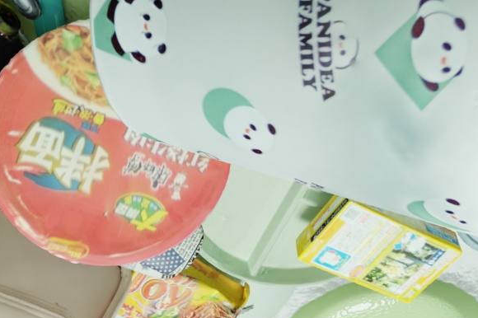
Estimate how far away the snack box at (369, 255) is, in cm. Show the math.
Edge pixels: (310, 221), (442, 273)
Physical size ≈ 13.7 cm
Size in pixels = √((442 - 310)² + (273 - 221)²) = 142 px
Focal length ≈ 760 px
Distance from the camera = focal length · physical size / size in pixels = 760 · 13.7 / 142 = 73.3 cm
